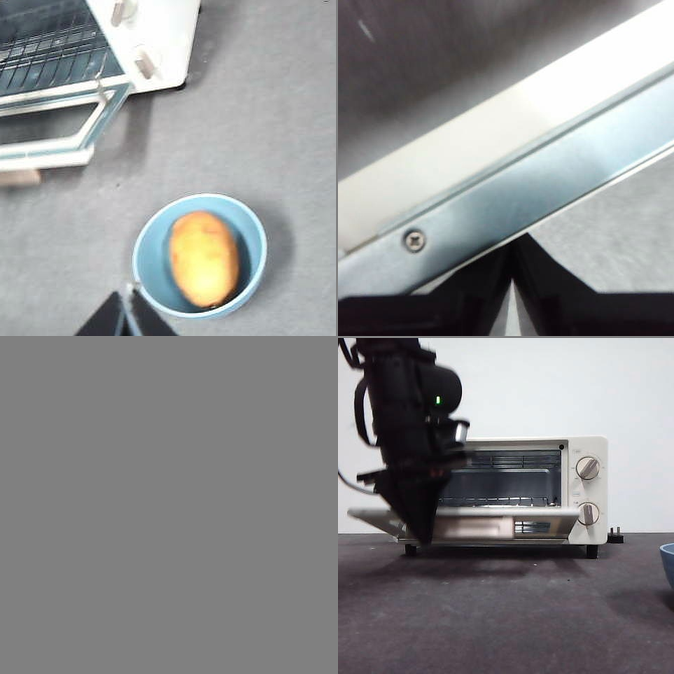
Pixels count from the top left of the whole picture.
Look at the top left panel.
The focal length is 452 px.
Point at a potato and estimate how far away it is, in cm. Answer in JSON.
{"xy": [204, 257], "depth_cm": 39.0}
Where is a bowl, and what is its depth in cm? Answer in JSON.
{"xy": [151, 265], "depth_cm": 43.7}
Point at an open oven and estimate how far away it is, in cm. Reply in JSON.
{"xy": [151, 13], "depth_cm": 47.6}
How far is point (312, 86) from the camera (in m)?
0.513
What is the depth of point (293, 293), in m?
0.408
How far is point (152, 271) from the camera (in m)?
0.435
